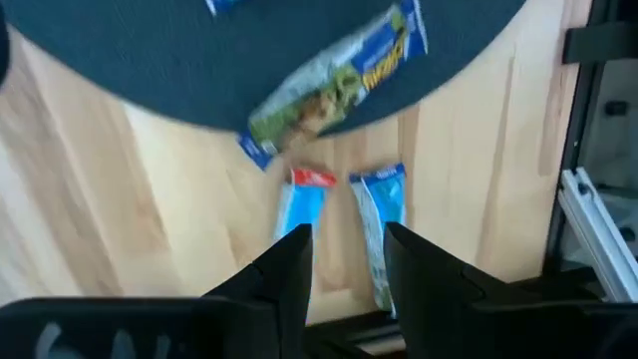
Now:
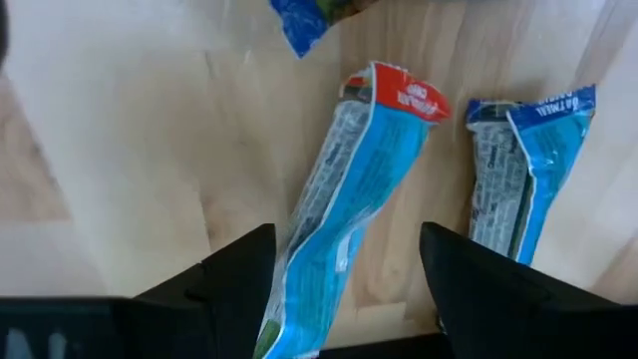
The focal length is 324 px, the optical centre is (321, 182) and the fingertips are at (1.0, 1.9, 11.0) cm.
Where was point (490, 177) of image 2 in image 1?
[364, 208]
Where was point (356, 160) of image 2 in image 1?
[289, 208]
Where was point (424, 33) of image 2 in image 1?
[318, 151]
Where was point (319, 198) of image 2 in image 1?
[279, 226]
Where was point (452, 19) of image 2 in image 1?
[329, 144]
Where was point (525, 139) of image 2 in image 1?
[371, 190]
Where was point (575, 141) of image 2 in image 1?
[397, 187]
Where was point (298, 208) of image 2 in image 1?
[275, 232]
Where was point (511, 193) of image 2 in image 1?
[373, 216]
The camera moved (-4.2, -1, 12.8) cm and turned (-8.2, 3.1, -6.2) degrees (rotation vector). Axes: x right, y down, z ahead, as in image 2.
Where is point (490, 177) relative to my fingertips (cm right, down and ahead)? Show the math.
Match in image 1: (364, 208)
Lens distortion: small
Corrected for the turn = (364, 208) rotated by (8.2, -3.1, 6.2) degrees = (346, 165)
Shift in x = 346 - 490 = -144 px
Pixels from centre = 346 - 321 = 25 px
Depth = (focal length * move right - pixels from centre * move ahead) / shift = (324 * (-4.2) - 25 * 12.8) / (-144) = (-1360.8 - 320) / (-144) = -1680.8 / (-144) = 11.7 cm
Right of the camera = (x - centre x) * depth / focal length = (490 - 321) * 11.7 / 324 = 6.1 cm
Down from the camera = (y - centre y) * depth / focal length = (177 - 182) * 11.7 / 324 = -0.2 cm
Offset = (right, down, depth) - fingertips = (6.1, -0.2, 11.7) - (1.0, 1.9, 11.0) = (5.1, -2.1, 0.7) cm
Between the fingers? no
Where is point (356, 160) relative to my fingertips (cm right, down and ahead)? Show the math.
Match in image 1: (289, 208)
Lens distortion: small
Corrected for the turn = (289, 208) rotated by (8.2, -3.1, 6.2) degrees = (271, 157)
Shift in x = 271 - 356 = -85 px
Pixels from centre = 271 - 321 = -50 px
Depth = (focal length * move right - pixels from centre * move ahead) / shift = (324 * (-4.2) - (-50) * 12.8) / (-85) = (-1360.8 - (-640)) / (-85) = -720.8 / (-85) = 8.5 cm
Right of the camera = (x - centre x) * depth / focal length = (356 - 321) * 8.5 / 324 = 0.9 cm
Down from the camera = (y - centre y) * depth / focal length = (160 - 182) * 8.5 / 324 = -0.6 cm
Offset = (right, down, depth) - fingertips = (0.9, -0.6, 8.5) - (1.0, 1.9, 11.0) = (-0.1, -2.5, -2.5) cm
Between the fingers? no
